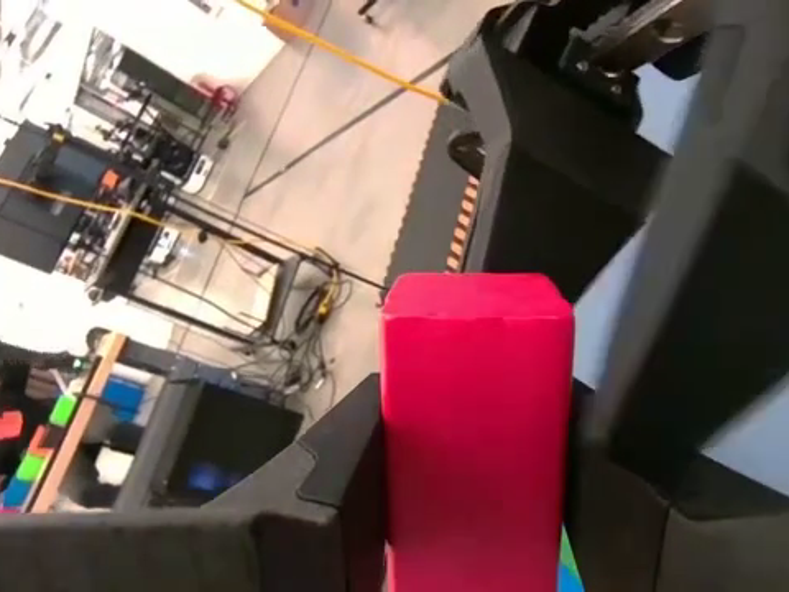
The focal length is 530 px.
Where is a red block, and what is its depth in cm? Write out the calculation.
Pixel: (477, 328)
Edge pixels: (385, 433), (566, 433)
Size in the image = 566 − 385 = 181 px
Real size ≈ 2.8 cm
Distance from the camera = focal length × real size / size in the image = 530 × 2.8 / 181 = 8.2 cm
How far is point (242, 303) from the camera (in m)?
3.36
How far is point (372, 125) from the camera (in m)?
3.42
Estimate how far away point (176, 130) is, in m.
4.97
